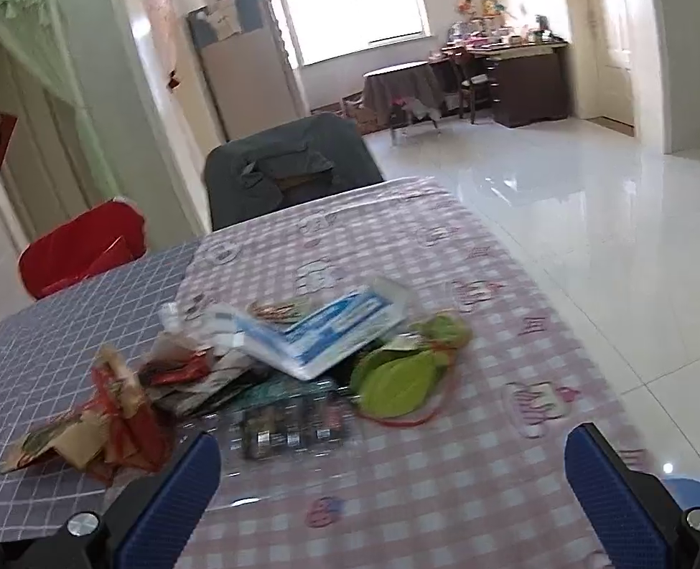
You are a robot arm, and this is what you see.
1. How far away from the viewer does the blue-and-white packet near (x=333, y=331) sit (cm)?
39.1
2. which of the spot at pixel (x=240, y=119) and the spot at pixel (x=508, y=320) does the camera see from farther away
spot at pixel (x=240, y=119)
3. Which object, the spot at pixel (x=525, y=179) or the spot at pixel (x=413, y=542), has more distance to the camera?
spot at pixel (x=525, y=179)
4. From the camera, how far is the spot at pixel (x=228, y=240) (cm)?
74.2
